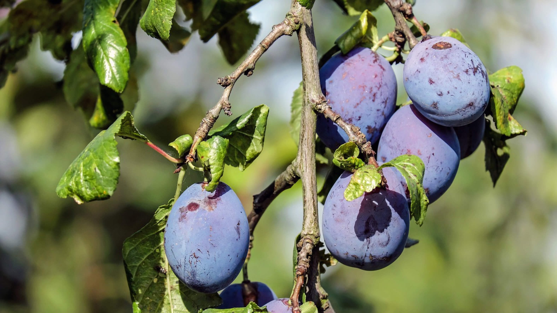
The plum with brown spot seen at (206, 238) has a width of 4 cm.
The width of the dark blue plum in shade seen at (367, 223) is 4 cm.
